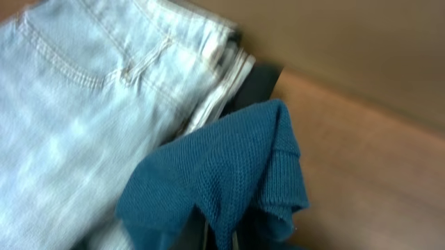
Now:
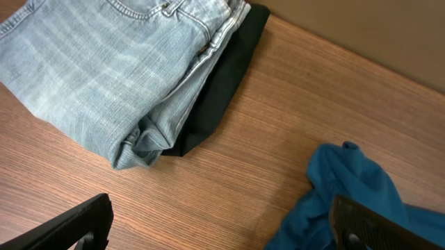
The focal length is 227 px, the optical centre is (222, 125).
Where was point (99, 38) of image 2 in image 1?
[28, 116]
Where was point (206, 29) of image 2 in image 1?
[177, 107]
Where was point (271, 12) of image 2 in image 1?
[284, 68]
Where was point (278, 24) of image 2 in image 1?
[292, 82]
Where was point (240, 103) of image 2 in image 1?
hidden
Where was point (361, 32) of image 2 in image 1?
[413, 96]
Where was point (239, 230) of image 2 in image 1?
out of view
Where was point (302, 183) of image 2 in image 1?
out of view
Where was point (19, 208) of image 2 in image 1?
out of view
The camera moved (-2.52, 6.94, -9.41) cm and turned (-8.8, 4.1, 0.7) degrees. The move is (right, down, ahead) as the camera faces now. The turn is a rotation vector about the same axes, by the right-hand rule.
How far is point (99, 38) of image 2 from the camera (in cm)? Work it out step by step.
Match in image 1: (28, 116)
Lens distortion: small
With the camera's turn undone = (28, 116) rotated by (8.8, -4.1, -0.7) degrees = (-6, 81)
Parallax in x = -6 − 99 = -105 px
Pixels from centre = -6 − 222 = -228 px
Depth = (focal length × move right − pixels from centre × move ahead) ÷ parallax = (227 × (-2.52) − (-228) × (-9.41)) ÷ (-105) = (-572.04 − 2145.48) ÷ (-105) = -2717.52 ÷ (-105) = 25.9 cm
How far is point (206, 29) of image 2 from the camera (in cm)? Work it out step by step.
Match in image 1: (177, 107)
Lens distortion: small
With the camera's turn undone = (177, 107) rotated by (8.8, -4.1, -0.7) degrees = (158, 71)
Parallax in x = 158 − 206 = -48 px
Pixels from centre = 158 − 222 = -64 px
Depth = (focal length × move right − pixels from centre × move ahead) ÷ parallax = (227 × (-2.52) − (-64) × (-9.41)) ÷ (-48) = (-572.04 − 602.24) ÷ (-48) = -1174.28 ÷ (-48) = 24.5 cm
